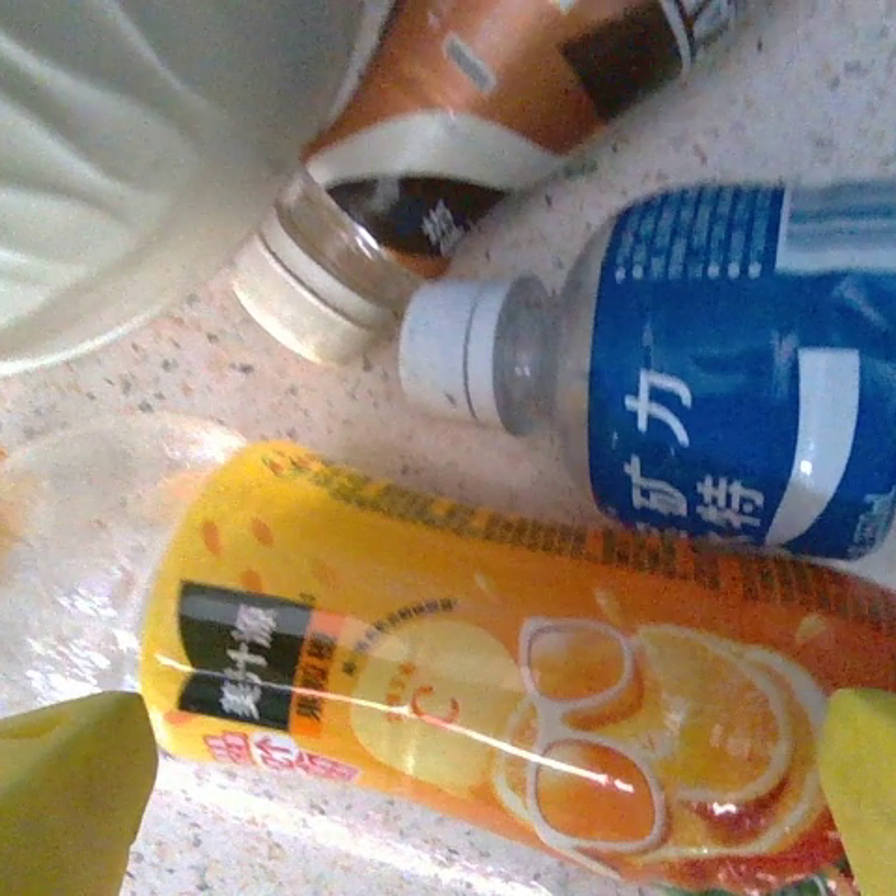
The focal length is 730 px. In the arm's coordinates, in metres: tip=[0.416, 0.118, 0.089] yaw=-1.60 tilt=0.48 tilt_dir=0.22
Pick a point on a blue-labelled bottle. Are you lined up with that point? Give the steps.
Blue-labelled bottle: pixel (816, 372)
Spot straight below the gripper: (498, 682)
Error right in the picture ~ 0.045 m
Error up in the picture ~ 0.045 m
Picture right, in the arm's axes = (cos(yaw), sin(yaw)) = (cos(-1.60), sin(-1.60)) = (-0.029, -1.000)
Picture up, in the arm's axes = (-sin(yaw), cos(yaw)) = (1.000, -0.029)
Move = error right * picture right + error up * picture up = 0.045 * (-0.029, -1.000) + 0.045 * (1.000, -0.029) = (0.044, -0.046) m
Target = tip + move = (0.416, 0.118) + (0.044, -0.046) = (0.460, 0.072) m
Length of the move = sqrt(0.044**2 + (-0.046)**2) = 0.064 m
Lined up (within 0.02 m)? 0.064 >= 0.02, so no
